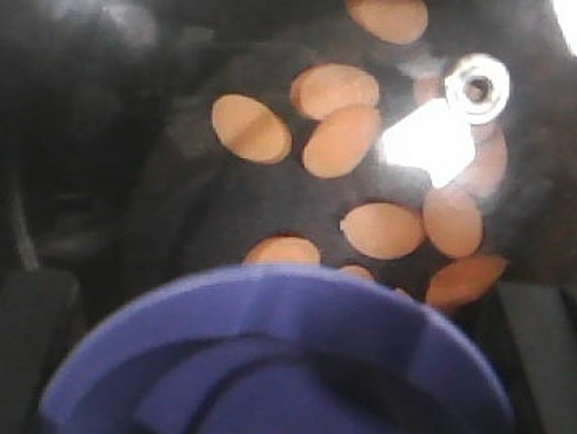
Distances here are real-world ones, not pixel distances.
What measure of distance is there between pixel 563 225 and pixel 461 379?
0.148m

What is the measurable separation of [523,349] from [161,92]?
0.496 feet

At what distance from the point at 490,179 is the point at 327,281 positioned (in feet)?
0.480

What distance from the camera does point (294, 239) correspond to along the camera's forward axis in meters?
0.235

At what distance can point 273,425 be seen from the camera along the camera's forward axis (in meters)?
0.100

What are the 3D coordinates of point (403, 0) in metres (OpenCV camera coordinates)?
(0.032, -0.060, 0.219)

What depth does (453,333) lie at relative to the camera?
9.5 cm

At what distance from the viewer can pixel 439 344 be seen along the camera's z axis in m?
0.095

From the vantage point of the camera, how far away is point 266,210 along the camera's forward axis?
23.4cm

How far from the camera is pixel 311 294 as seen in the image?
0.312 feet

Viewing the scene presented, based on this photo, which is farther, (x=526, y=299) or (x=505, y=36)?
(x=505, y=36)

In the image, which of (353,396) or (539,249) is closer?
(353,396)

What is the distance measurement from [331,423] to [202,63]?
14.6 cm

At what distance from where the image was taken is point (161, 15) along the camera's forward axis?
217 mm

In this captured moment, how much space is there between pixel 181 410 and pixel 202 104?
14.0 cm

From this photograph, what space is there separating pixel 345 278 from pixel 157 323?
23 millimetres

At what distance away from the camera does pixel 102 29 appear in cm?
21.6

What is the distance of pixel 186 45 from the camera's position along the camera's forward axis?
8.75 inches

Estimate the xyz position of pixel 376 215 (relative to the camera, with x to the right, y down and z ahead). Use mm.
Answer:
(26, -1, 233)

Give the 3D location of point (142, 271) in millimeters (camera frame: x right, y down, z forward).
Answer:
(-44, 16, 240)

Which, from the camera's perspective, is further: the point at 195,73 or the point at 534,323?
the point at 195,73
